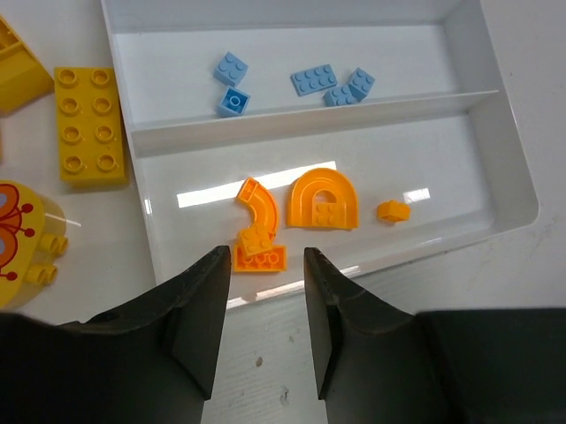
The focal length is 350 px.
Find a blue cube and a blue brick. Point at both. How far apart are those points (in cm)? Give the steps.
Blue cube: at (233, 105), depth ≈ 21.6 cm
Blue brick: at (319, 79), depth ≈ 24.6 cm
Offset in the image plane ≈ 6.4 cm
Depth offset = 24.6 - 21.6 = 3.0 cm
Total distance = √(offset in the image plane² + depth offset²) = √(6.4² + 3.0²) = 7.1 cm
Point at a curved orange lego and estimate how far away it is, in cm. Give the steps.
Pixel: (337, 211)
Opposite edges: (322, 227), (325, 168)
Apparent size = √((325 - 322)² + (227 - 168)²) = 59 px
True size ≈ 3.9 cm
Distance from the camera = focal length × true size / apparent size = 350 × 3.9 / 59 = 23.1 cm
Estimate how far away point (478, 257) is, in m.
0.27
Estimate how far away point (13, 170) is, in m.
0.19
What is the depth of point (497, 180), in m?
0.27
